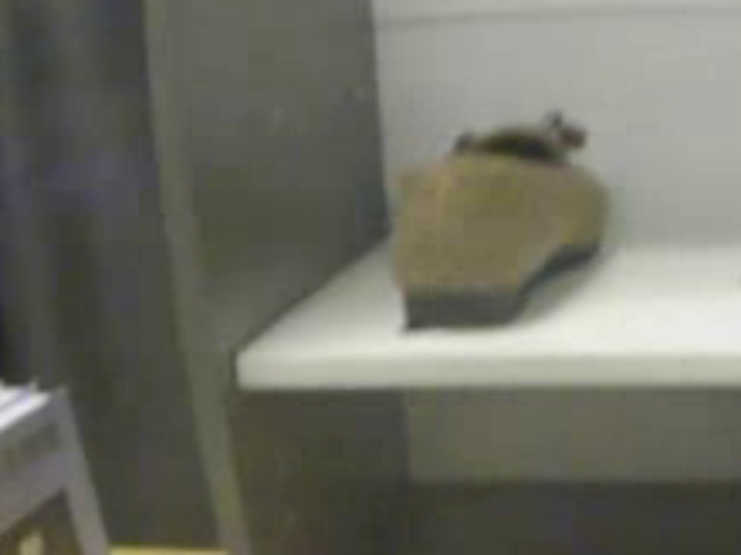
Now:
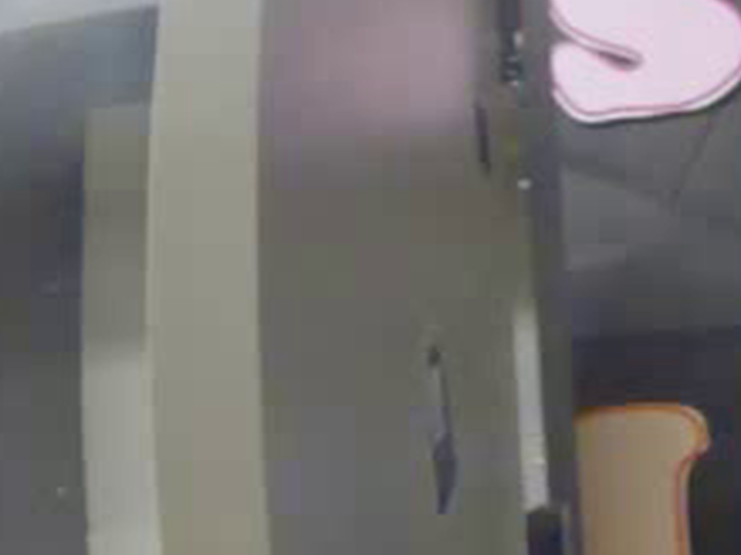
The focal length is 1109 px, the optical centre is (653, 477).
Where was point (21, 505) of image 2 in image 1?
out of view
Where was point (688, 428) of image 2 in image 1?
out of view
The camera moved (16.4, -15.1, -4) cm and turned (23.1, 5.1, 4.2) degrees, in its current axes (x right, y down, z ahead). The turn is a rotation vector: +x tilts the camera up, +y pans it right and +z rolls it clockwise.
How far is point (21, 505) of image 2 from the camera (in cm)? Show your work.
Match in image 1: out of view, so can't triangulate
Estimated depth: about 64.7 cm
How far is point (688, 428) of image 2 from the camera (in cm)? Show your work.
Match in image 1: out of view, so can't triangulate
Estimated depth: about 98.1 cm
